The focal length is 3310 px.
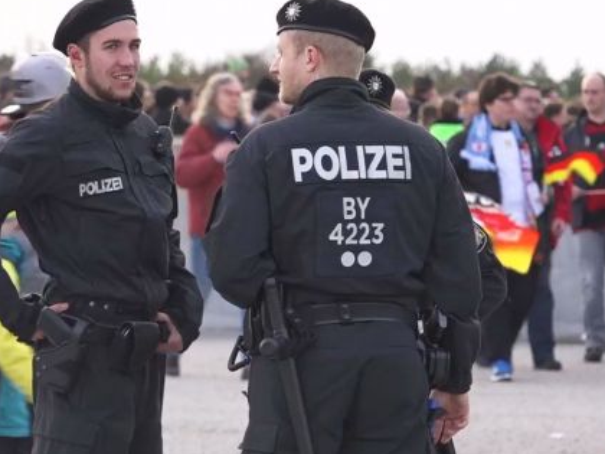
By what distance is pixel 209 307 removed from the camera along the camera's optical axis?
25.6 meters

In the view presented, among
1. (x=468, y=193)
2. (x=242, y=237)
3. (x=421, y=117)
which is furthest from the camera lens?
(x=421, y=117)

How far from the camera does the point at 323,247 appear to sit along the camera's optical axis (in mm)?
9110

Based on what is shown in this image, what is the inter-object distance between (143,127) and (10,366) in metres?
1.06

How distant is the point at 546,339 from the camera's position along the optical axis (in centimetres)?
2180

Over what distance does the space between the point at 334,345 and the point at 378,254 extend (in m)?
0.28

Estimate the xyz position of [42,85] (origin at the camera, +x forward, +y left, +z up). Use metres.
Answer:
(10.72, 0.84, 0.46)

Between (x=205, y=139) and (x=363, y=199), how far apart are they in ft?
40.0

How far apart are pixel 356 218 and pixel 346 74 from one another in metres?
0.48

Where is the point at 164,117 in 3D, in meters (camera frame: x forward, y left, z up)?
(26.03, 1.08, 0.86)

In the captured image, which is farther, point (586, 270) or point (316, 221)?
point (586, 270)

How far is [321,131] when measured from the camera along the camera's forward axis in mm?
9185

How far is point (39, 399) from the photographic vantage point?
31.6 feet

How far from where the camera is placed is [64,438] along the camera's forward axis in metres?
9.43

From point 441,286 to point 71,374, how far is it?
3.58 feet

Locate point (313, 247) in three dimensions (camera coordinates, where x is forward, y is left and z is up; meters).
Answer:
(9.12, -0.03, -0.06)

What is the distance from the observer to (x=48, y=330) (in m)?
9.49

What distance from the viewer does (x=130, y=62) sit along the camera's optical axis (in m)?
9.83

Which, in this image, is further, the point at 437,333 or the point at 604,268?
the point at 604,268

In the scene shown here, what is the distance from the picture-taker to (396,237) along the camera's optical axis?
9.20 m

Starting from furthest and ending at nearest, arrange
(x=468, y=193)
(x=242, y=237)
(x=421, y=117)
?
(x=421, y=117) → (x=468, y=193) → (x=242, y=237)

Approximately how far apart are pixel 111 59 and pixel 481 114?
10.8 m
